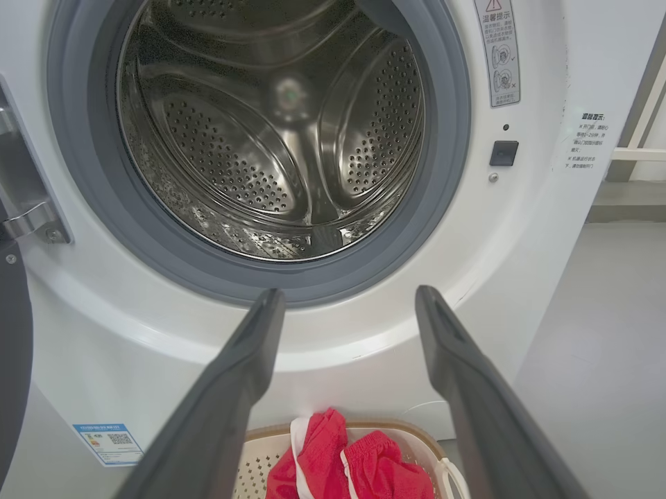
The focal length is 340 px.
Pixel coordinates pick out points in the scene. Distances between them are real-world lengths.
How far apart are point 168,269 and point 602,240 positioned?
130.0 cm

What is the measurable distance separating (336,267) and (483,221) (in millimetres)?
161

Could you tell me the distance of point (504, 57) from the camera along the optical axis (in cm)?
25.3

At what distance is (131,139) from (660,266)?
52.72 inches

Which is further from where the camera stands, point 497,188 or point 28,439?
point 28,439

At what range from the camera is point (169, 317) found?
37.9cm

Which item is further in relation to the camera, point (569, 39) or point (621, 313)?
point (621, 313)

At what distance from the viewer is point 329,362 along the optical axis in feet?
1.342

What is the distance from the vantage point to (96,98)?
0.267 m

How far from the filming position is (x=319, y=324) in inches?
15.71

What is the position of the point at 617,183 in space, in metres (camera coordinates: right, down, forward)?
(1.172, -0.272, 1.308)

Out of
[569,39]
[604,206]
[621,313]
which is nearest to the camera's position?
[569,39]

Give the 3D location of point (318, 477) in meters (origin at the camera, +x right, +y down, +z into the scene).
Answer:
(-0.016, 0.257, 0.384)

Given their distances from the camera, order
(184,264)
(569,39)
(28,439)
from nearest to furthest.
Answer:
1. (569,39)
2. (184,264)
3. (28,439)

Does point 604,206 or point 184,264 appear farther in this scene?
point 604,206

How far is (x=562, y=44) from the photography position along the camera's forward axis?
9.34 inches

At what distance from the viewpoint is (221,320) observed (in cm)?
38.6

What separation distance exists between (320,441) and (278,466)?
66mm

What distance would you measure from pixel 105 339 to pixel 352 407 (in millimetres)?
304

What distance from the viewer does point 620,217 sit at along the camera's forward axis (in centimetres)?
119.0

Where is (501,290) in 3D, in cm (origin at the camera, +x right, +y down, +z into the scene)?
(18.1, 4.4, 35.6)

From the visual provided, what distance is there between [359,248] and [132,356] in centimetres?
27.9

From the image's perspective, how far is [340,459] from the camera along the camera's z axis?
39.7 cm
